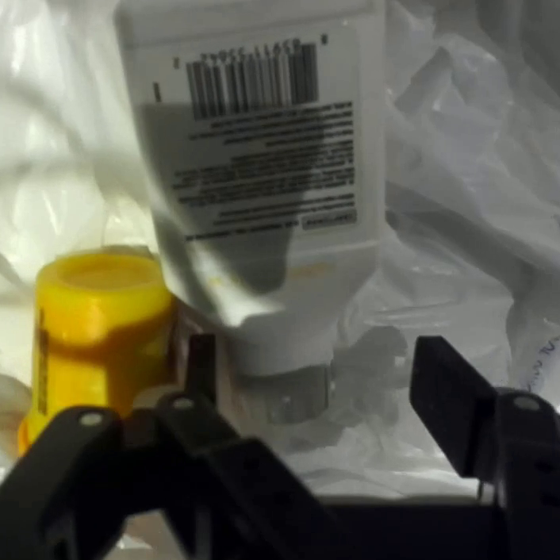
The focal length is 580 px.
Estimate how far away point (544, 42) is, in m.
0.148
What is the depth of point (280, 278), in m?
0.140
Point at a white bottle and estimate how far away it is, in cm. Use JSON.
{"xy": [257, 90], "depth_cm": 11.9}
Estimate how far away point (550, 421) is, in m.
0.116
